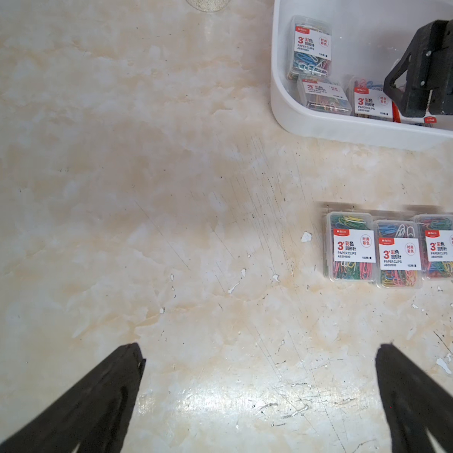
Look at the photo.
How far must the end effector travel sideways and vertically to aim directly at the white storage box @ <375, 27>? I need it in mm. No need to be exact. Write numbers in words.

one hundred fifty-six millimetres to the right / one hundred forty-six millimetres up

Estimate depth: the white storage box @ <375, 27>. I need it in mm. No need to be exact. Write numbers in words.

three hundred twenty-one millimetres

